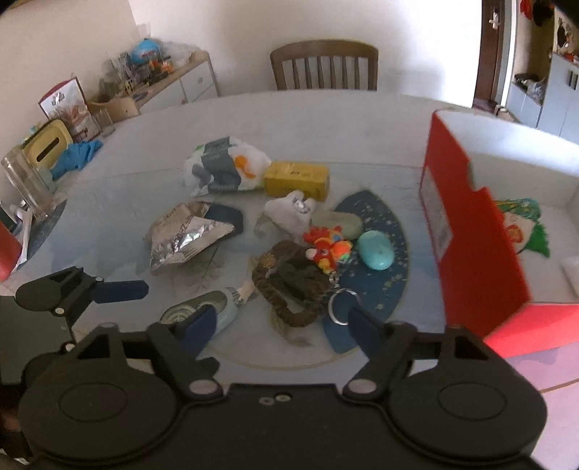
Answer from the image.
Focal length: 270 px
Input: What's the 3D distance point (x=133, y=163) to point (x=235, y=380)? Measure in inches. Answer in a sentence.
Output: Going straight from point (x=133, y=163) to point (x=235, y=380) covers 18.1 inches.
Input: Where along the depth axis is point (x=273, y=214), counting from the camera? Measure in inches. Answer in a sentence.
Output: Measured from the camera, point (x=273, y=214) is 10.3 inches away.
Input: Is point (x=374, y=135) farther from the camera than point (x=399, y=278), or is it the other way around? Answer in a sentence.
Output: Of the two, point (x=374, y=135) and point (x=399, y=278), the farther is point (x=374, y=135).
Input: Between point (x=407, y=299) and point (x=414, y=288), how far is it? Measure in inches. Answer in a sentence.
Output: The real-world distance between point (x=414, y=288) and point (x=407, y=299) is approximately 0.5 inches.
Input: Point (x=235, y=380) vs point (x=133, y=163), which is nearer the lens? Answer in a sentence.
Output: From the camera's viewpoint, the closer of point (x=235, y=380) and point (x=133, y=163) is point (x=235, y=380).
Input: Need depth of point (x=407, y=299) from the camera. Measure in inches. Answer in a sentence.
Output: The distance between the lens and point (x=407, y=299) is 8.5 inches.
